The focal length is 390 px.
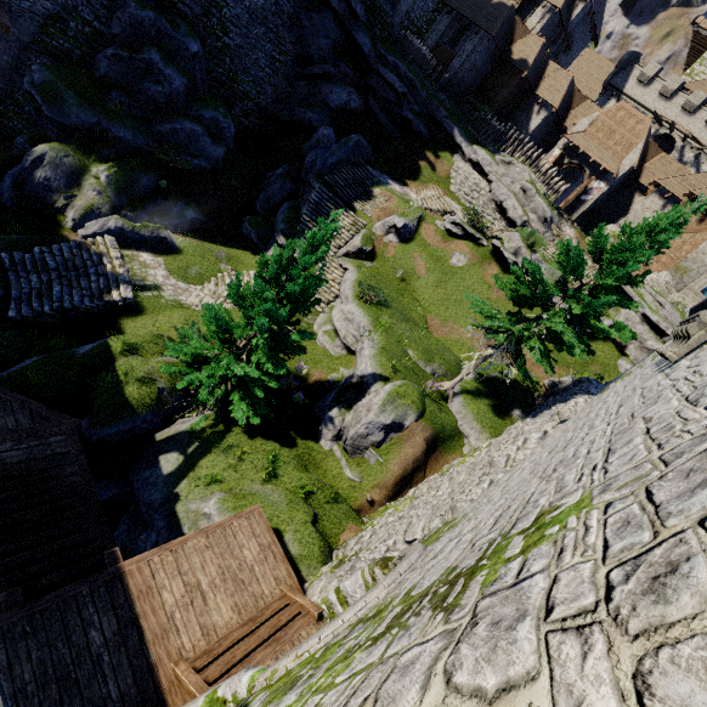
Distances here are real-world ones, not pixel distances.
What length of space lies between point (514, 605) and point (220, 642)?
24.3 feet

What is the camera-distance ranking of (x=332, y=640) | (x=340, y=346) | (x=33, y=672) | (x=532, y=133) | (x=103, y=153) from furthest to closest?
1. (x=532, y=133)
2. (x=103, y=153)
3. (x=340, y=346)
4. (x=33, y=672)
5. (x=332, y=640)

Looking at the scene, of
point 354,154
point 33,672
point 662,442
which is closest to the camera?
point 662,442

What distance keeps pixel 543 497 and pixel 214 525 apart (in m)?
7.33

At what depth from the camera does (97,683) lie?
20.1 ft

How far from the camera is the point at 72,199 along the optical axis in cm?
2040

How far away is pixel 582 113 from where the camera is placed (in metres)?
37.0

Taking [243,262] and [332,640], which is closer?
[332,640]

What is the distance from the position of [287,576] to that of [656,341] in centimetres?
2495

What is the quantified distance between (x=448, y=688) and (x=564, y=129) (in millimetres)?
47290

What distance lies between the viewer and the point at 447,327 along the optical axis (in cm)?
2242

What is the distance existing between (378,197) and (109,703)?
27805 mm

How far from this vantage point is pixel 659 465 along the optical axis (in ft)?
8.43

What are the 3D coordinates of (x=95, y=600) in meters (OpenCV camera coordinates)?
(-4.36, 4.19, 6.76)

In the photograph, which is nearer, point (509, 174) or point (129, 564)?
point (129, 564)

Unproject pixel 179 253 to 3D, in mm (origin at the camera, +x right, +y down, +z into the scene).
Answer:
(-8963, -5204, 20292)

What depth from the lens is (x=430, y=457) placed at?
1357 cm

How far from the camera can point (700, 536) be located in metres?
1.50

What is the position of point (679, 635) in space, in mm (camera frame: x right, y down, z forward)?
(1065, 918, 1247)

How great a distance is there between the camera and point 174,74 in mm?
22260

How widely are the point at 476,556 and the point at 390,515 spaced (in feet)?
27.3

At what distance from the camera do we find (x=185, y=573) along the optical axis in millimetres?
7847
